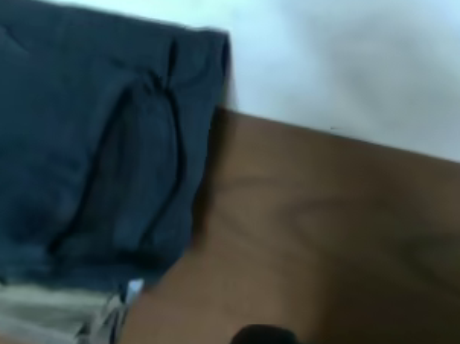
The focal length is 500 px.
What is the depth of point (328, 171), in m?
0.477
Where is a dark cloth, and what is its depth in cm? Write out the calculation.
Position in the image: (38, 157)
Endpoints: (10, 279), (63, 6)
Apparent size = √((63 - 10)² + (279 - 6)²) = 278 px
True size ≈ 23.0 cm
Distance from the camera = focal length × true size / apparent size = 500 × 23.0 / 278 = 41.4 cm
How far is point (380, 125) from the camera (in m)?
0.443
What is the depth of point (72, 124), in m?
0.388
